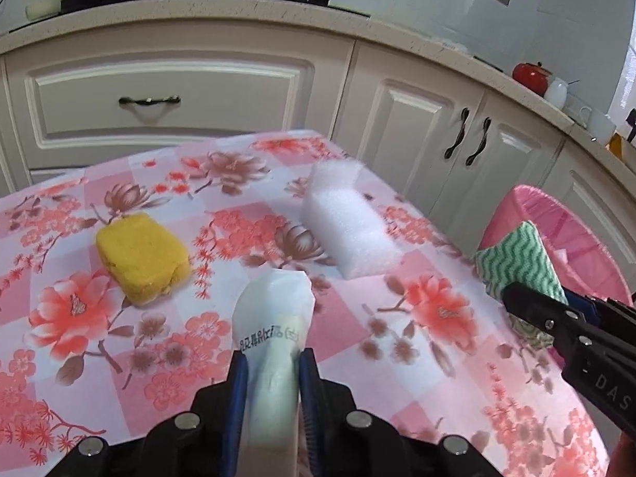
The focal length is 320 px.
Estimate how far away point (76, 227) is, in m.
0.253
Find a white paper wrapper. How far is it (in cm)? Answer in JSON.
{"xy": [272, 334], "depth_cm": 11.9}
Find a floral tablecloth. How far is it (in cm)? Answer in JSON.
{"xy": [15, 356], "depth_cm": 16.5}
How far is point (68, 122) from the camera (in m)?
0.529
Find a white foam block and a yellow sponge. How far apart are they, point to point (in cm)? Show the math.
White foam block: pixel (350, 227), depth ≈ 24.9 cm
Yellow sponge: pixel (143, 257), depth ≈ 19.9 cm
Difference across the image ≈ 15.1 cm
Depth difference = 24.9 - 19.9 = 5.0 cm
Straight-line distance = √(difference across the image² + depth difference²) = √(15.1² + 5.0²) = 15.9 cm
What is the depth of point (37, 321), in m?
0.186
